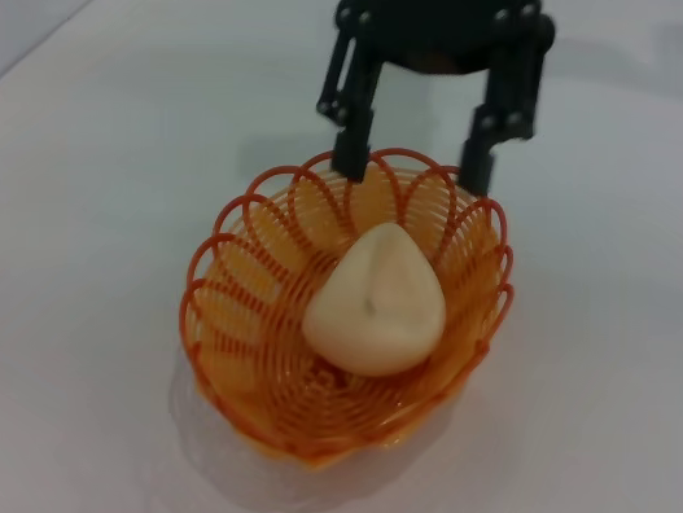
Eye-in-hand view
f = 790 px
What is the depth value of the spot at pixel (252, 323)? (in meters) 0.36
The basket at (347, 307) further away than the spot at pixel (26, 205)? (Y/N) N
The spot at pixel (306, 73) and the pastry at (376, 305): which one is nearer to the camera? pastry at (376, 305)
